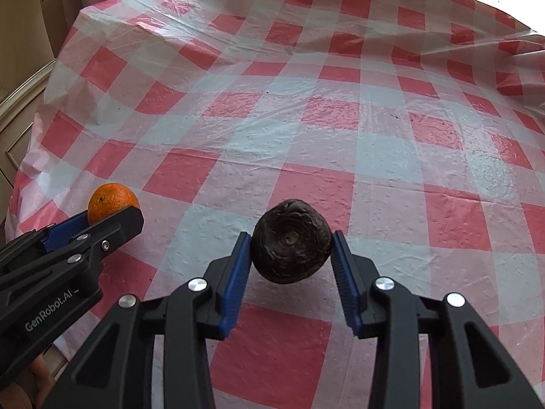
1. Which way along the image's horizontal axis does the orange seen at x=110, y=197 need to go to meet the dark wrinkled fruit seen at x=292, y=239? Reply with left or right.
right
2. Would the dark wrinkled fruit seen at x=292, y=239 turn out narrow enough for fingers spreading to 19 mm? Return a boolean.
false
